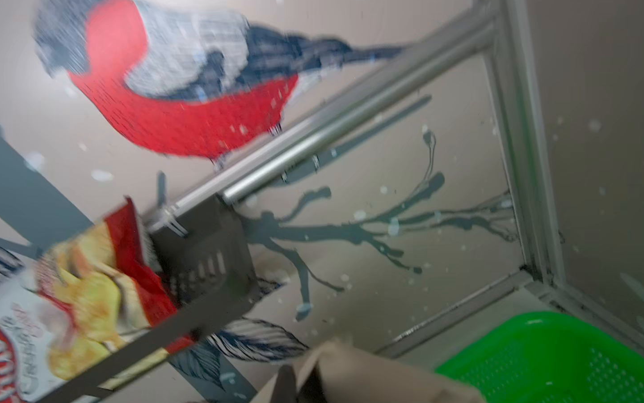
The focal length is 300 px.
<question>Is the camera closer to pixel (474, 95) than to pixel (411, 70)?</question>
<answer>Nope.</answer>
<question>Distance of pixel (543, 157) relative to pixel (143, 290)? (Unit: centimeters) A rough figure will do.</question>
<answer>55 centimeters.</answer>
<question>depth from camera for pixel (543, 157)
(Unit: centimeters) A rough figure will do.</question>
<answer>46 centimeters.</answer>
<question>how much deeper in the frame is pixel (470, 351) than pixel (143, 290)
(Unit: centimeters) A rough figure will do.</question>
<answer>10 centimeters.</answer>
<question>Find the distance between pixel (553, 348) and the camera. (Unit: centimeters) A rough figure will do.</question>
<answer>40 centimeters.</answer>
